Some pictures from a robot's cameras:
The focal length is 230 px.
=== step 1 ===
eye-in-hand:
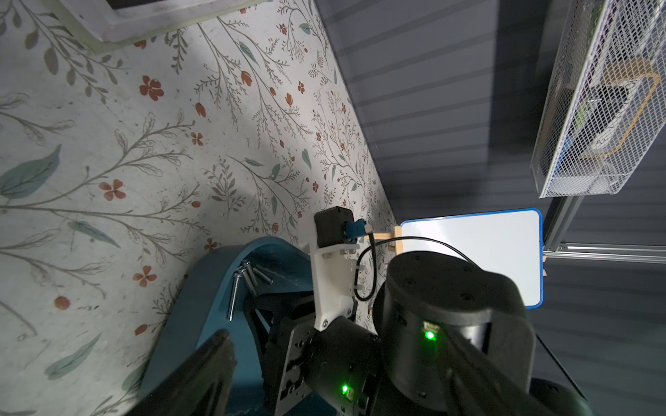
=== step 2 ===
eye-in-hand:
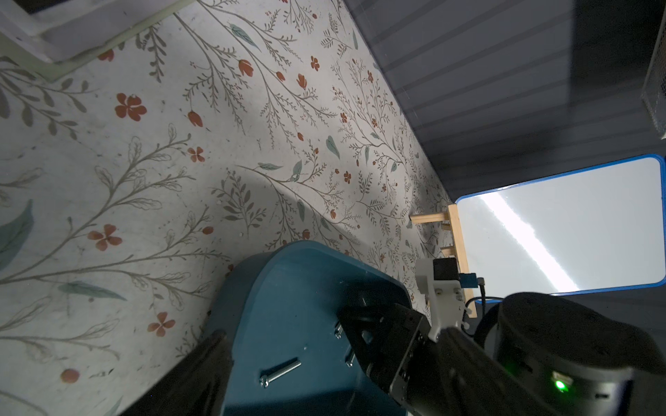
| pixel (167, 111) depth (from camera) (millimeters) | 166 |
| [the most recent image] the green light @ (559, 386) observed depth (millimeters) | 115 |
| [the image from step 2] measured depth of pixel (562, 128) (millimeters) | 479 |
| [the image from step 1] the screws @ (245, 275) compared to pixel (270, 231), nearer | screws @ (245, 275) |
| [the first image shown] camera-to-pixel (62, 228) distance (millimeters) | 136 |
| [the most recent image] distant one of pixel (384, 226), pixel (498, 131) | pixel (498, 131) |
